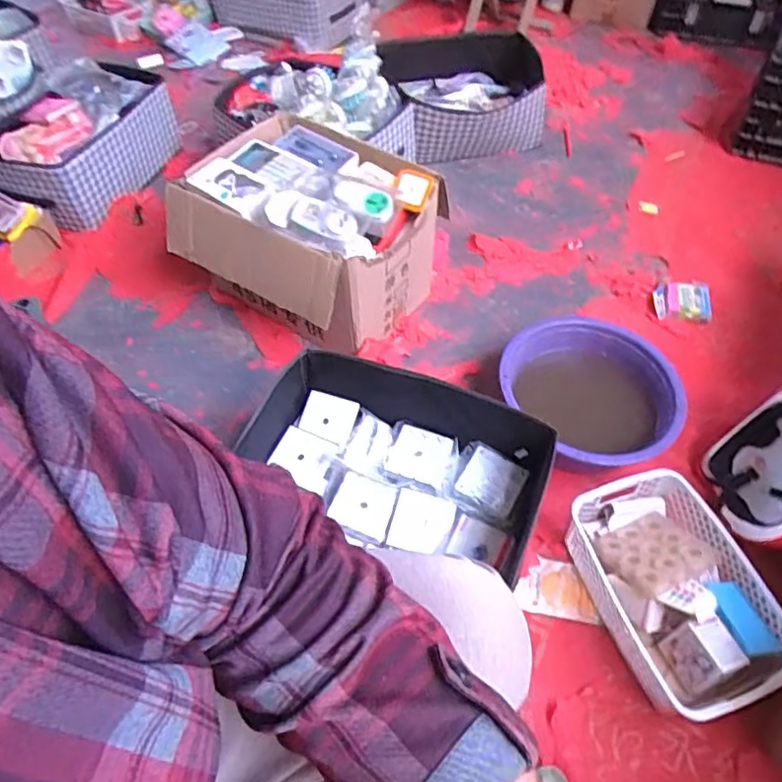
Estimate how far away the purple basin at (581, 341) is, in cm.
101.1
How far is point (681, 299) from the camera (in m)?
1.21
